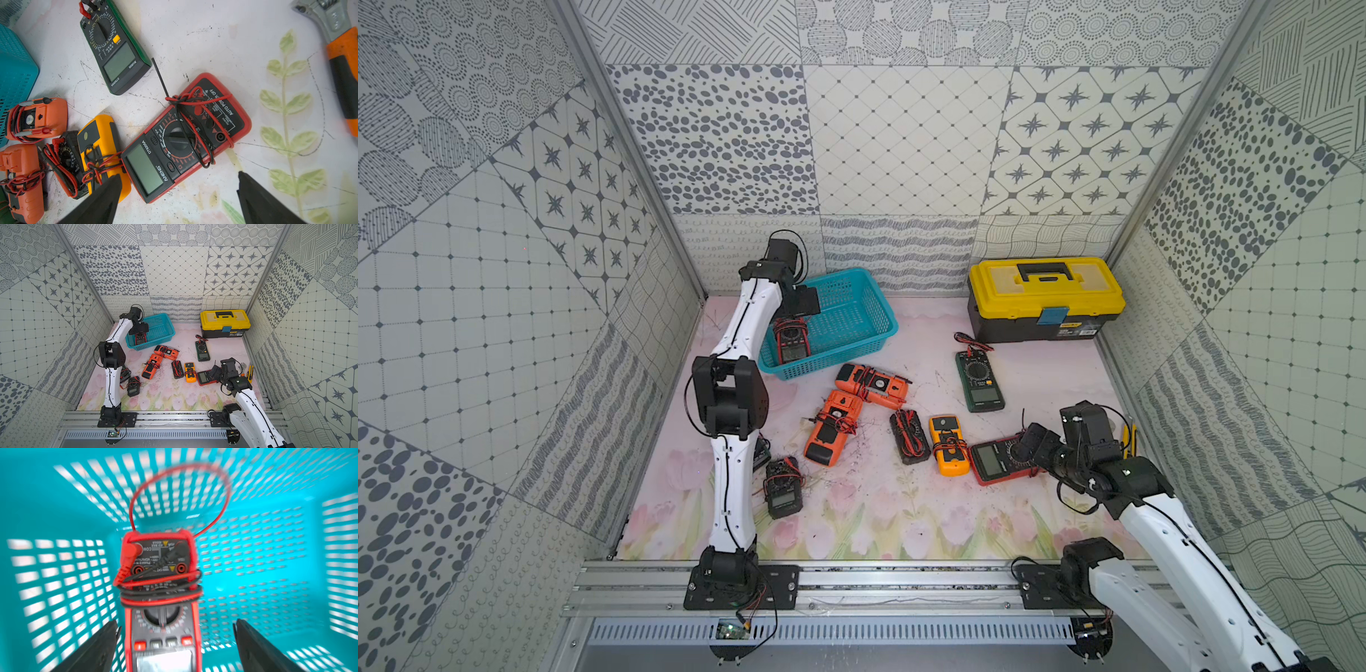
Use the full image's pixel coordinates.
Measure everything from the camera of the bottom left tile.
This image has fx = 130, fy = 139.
From the camera's point of view, is the basket at (251, 564) or the spot at pixel (29, 609) farther away?

the basket at (251, 564)

From the camera's point of view, is the red-and-black multimeter at (161, 583) or the spot at pixel (198, 554) farther away?

the spot at pixel (198, 554)

From the camera's point of view, is the spot at pixel (277, 475) or the spot at pixel (215, 658) farther away?

the spot at pixel (215, 658)

From the camera's point of view, is the spot at pixel (305, 549) or the spot at pixel (35, 544) farther away?

the spot at pixel (305, 549)

The basket at (251, 564) is how far from the red-and-black multimeter at (161, 583)?

14.0 centimetres

distance camera the spot at pixel (253, 614)

18.4 centimetres

